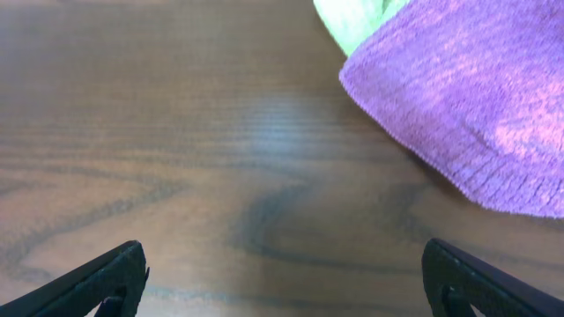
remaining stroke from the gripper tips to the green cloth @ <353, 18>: 17 cm
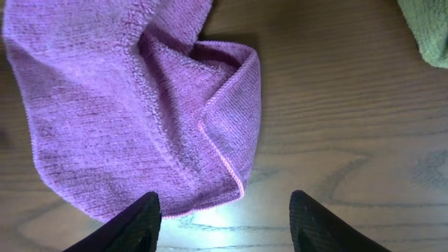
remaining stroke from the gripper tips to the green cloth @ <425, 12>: 12 cm
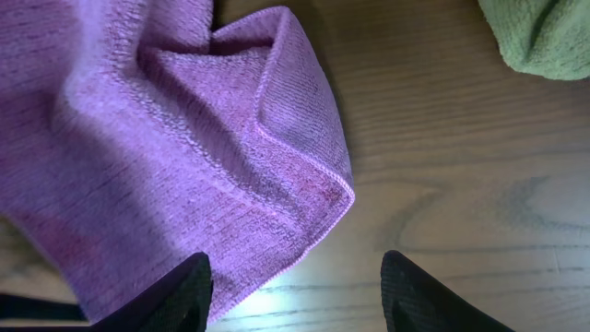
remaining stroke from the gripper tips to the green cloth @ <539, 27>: 12 cm
